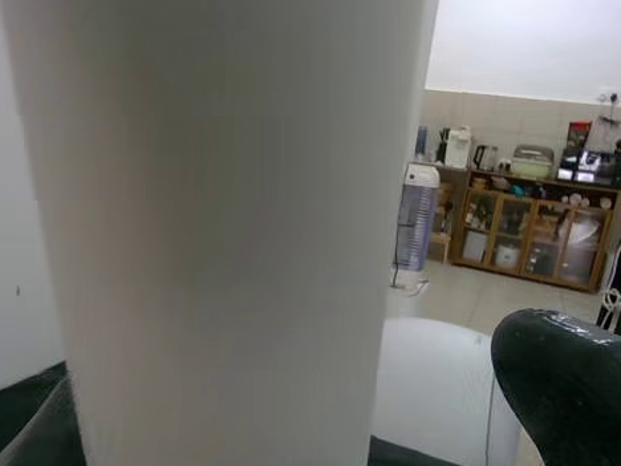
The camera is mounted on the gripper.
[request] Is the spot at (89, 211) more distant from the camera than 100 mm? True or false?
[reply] False
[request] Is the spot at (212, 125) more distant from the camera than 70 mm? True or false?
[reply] False
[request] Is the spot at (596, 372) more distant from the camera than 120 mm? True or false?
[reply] False
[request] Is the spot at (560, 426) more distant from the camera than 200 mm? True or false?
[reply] False
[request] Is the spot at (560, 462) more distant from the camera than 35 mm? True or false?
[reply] True
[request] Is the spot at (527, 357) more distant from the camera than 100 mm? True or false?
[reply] False
